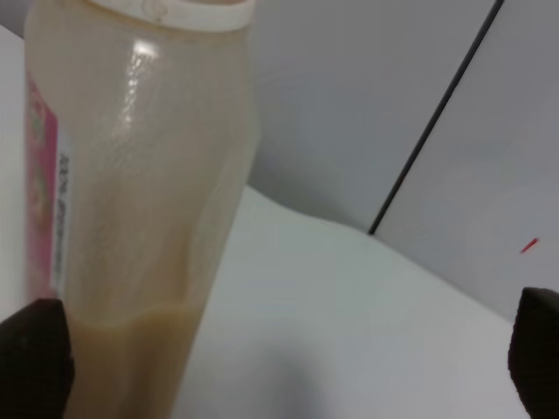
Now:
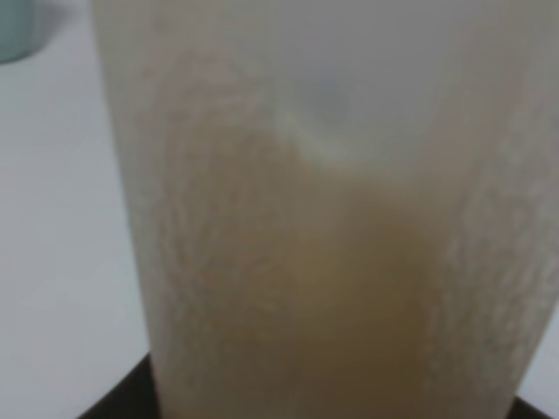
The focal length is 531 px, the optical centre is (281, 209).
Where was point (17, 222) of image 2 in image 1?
out of view
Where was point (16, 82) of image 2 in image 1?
out of view
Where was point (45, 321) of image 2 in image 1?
out of view
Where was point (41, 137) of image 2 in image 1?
out of view
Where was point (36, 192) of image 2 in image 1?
out of view
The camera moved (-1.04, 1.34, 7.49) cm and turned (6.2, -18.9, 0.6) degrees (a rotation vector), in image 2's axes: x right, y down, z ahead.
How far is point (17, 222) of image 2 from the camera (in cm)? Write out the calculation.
Same point in image 1: out of view, so can't triangulate
Depth ≈ 16.5 cm
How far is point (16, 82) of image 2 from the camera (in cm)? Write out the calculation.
Same point in image 1: out of view, so can't triangulate
Depth ≈ 25.7 cm
